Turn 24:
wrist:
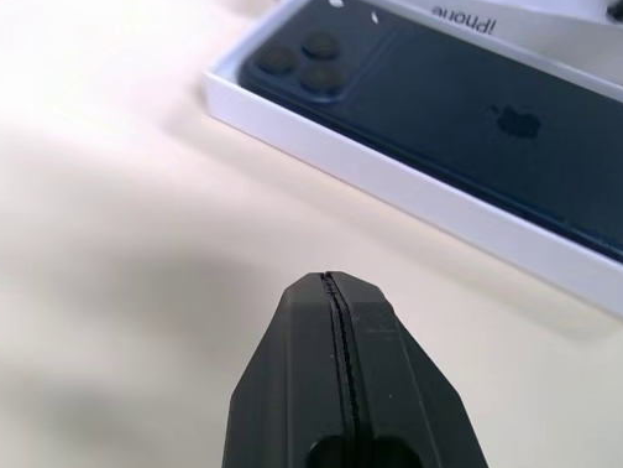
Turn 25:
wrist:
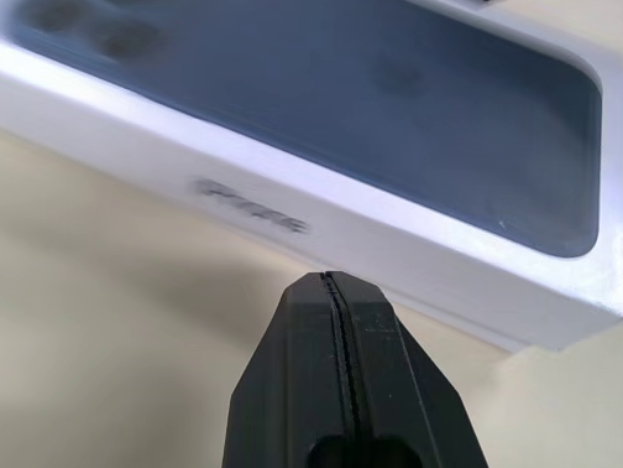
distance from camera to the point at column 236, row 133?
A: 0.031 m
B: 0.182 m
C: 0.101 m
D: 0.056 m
C
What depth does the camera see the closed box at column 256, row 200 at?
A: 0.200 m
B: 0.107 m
B
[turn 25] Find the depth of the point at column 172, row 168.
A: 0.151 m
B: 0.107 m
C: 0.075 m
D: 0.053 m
B
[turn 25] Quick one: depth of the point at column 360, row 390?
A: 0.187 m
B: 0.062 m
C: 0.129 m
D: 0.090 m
B
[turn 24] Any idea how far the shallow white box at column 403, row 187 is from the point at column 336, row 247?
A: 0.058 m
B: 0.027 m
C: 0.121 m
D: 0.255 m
B
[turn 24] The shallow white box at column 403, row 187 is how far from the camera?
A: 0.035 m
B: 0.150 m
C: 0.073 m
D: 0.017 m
B
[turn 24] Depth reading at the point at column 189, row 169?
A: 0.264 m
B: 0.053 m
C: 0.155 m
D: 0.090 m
C
